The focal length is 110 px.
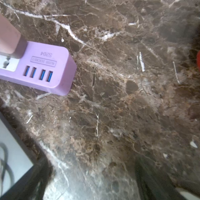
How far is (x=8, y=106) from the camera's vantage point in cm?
15.2

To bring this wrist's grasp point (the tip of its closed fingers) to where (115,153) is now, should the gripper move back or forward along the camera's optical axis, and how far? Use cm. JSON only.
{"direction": "forward", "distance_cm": 3.5}

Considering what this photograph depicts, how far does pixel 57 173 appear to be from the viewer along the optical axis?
130 millimetres

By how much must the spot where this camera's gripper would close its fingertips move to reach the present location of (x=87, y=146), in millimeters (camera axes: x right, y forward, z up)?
(-8, 39, -3)

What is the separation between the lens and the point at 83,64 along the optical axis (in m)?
0.16

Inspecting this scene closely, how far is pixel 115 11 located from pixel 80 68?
9.9 centimetres

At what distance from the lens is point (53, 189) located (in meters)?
0.13

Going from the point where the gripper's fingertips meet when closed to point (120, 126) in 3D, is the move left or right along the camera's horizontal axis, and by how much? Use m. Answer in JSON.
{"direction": "right", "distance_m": 0.031}

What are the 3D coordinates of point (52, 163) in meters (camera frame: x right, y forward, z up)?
(-0.059, 0.133, -0.072)

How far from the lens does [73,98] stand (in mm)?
148

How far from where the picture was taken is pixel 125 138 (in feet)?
0.44

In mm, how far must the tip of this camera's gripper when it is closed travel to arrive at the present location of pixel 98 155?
38

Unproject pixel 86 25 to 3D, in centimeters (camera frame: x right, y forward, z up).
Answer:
(-2.1, 16.9, 10.6)

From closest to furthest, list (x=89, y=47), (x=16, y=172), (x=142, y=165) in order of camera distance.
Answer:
(x=142, y=165), (x=16, y=172), (x=89, y=47)

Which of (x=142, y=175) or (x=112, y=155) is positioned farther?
(x=112, y=155)

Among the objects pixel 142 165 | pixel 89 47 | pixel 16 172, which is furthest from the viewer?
pixel 89 47

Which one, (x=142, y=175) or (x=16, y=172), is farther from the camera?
(x=16, y=172)

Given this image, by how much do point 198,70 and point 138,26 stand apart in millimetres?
92

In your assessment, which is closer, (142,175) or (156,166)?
(142,175)

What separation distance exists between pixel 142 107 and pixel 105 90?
1.91 inches

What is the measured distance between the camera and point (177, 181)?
0.399 ft

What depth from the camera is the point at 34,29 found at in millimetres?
176

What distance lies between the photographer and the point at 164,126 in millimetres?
133

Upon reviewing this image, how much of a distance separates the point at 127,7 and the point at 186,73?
120 millimetres

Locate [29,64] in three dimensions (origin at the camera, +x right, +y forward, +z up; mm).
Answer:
(-85, 128, 40)

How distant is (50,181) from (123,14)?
0.758ft
